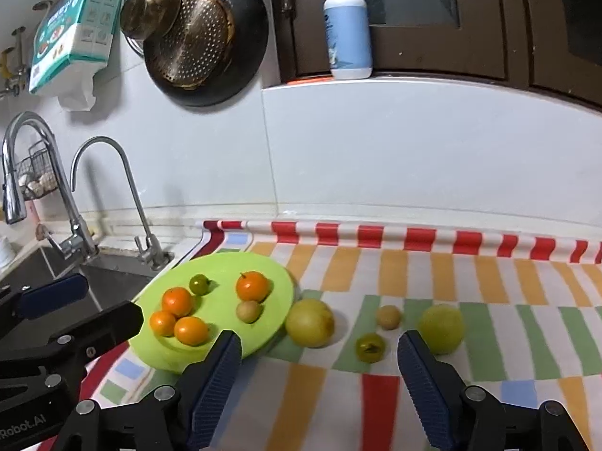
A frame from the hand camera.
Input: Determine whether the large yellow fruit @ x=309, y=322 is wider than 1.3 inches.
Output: Yep
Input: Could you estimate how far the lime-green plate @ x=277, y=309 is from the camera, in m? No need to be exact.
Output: Somewhere near 0.33 meters.
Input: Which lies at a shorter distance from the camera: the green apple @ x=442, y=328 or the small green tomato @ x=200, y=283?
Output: Should be the green apple.
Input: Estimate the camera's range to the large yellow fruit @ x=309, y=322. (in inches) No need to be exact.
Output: Its depth is about 11 inches.
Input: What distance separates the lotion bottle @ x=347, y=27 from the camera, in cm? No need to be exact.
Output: 31 centimeters from the camera.
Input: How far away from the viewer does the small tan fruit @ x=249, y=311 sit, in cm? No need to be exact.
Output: The depth is 32 centimeters.
